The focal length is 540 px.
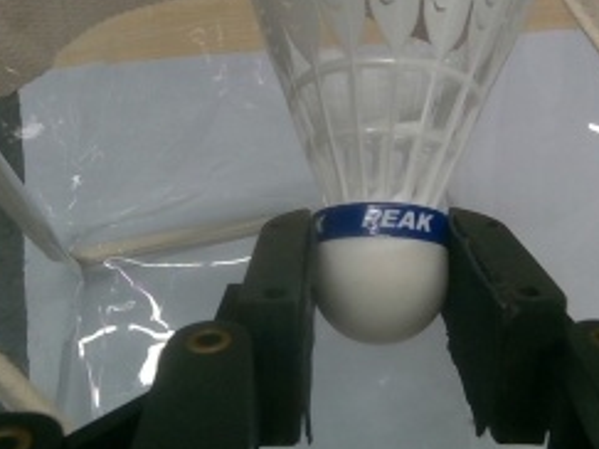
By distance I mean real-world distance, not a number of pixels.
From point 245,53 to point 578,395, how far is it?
0.34 m

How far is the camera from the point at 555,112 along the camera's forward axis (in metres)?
0.37

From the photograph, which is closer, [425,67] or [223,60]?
[425,67]

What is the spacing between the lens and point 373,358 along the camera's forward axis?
0.967ft

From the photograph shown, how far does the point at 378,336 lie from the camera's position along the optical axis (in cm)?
9.1

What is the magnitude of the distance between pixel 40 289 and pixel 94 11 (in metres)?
0.18

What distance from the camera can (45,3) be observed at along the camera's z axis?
0.16 m

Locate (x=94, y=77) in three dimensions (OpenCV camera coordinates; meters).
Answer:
(-0.131, -0.095, 0.351)

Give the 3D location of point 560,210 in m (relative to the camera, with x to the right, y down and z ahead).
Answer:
(0.172, -0.009, 0.343)

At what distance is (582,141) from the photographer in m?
0.37

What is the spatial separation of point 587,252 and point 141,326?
27.5cm

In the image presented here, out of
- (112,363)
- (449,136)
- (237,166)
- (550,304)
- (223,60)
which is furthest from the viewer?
(223,60)

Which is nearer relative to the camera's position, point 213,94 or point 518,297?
point 518,297

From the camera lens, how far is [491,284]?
7.7 cm

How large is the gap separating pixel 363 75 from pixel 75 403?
0.26 metres

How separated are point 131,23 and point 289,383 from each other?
13.92 inches

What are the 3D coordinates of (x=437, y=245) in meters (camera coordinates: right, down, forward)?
(0.024, 0.004, 0.092)

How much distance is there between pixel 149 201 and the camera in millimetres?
321

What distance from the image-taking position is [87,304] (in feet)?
0.97

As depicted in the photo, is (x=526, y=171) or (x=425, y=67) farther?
(x=526, y=171)

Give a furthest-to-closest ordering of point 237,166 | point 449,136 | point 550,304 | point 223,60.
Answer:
1. point 223,60
2. point 237,166
3. point 449,136
4. point 550,304

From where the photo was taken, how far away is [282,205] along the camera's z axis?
324 mm

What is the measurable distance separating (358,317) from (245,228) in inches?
9.00
